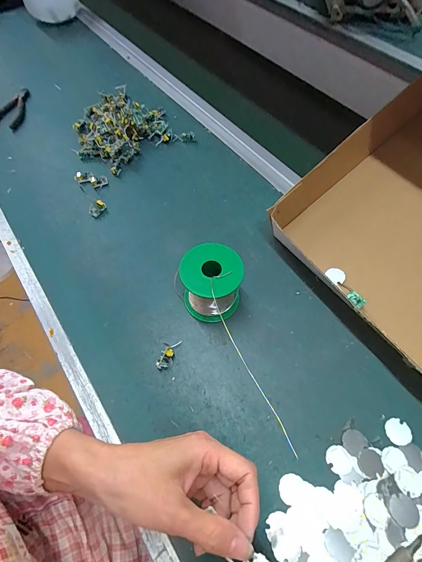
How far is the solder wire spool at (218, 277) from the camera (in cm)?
35.4
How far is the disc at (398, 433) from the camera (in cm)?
30.4
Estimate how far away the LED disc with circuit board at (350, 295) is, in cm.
37.7
